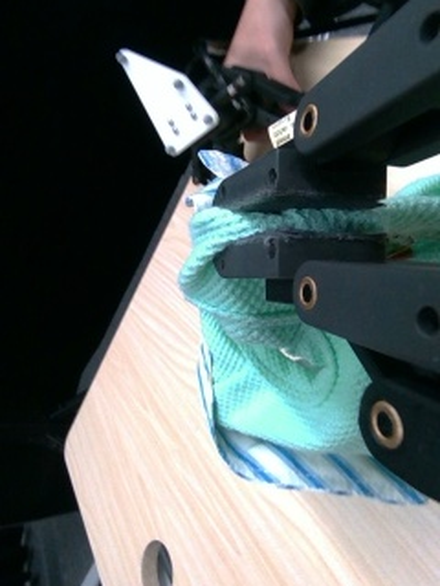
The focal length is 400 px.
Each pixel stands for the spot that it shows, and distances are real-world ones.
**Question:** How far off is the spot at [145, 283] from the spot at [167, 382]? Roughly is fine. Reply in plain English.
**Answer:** Straight-line distance, the spot at [167, 382] to the spot at [145, 283]: 14 centimeters.

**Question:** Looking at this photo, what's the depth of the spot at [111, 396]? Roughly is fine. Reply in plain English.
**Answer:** The spot at [111, 396] appears at a camera distance of 51 centimeters.

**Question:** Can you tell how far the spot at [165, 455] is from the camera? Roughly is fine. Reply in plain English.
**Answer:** The camera is separated from the spot at [165, 455] by 41 centimeters.

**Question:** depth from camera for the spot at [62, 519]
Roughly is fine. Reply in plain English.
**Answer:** The depth at the spot at [62, 519] is 186 centimeters.

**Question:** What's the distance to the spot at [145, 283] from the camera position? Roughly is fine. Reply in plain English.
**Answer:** The distance from the camera to the spot at [145, 283] is 52 centimeters.

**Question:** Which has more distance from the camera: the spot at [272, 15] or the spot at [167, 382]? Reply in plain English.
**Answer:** Depth comparison of the spot at [167, 382] and the spot at [272, 15]: the farther is the spot at [167, 382].

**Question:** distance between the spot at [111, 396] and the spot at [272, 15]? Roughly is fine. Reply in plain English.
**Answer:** The distance from the spot at [111, 396] to the spot at [272, 15] is 45 centimeters.

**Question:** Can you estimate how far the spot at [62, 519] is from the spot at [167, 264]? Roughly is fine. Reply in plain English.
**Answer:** The Euclidean distance from the spot at [167, 264] to the spot at [62, 519] measures 185 centimeters.

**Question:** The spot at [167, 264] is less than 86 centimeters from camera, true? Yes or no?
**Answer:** yes

